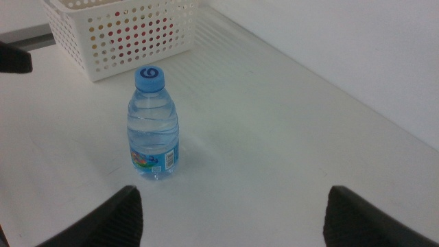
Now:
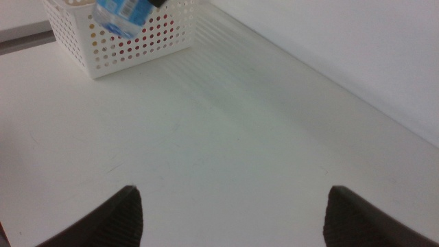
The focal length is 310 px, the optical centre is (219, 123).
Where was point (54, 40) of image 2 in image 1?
[54, 43]
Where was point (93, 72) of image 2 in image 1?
[93, 75]
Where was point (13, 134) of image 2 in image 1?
[12, 137]
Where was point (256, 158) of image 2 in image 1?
[256, 160]
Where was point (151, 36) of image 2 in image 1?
[151, 39]
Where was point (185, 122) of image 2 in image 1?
[185, 124]
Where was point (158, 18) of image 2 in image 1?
[157, 22]
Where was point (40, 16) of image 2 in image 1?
[39, 20]
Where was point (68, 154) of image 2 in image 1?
[67, 156]
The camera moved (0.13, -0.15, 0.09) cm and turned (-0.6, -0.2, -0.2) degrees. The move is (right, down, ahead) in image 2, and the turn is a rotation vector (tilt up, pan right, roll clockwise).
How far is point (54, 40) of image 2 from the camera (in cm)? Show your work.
Same point in image 1: (54, 43)
Lens distortion: small
Without the rotation = (54, 43) rotated by (0.6, 0.2, 0.2) degrees = (55, 39)
Shift in x = 55 - 54 = 1 px, too small to triangulate
Estimated depth ~ 68.1 cm
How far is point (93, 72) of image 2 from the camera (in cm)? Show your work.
Same point in image 1: (93, 75)
Lens distortion: small
Without the rotation = (93, 75) rotated by (0.6, 0.2, 0.2) degrees = (94, 71)
Shift in x = 94 - 93 = 1 px, too small to triangulate
Estimated depth ~ 56.7 cm
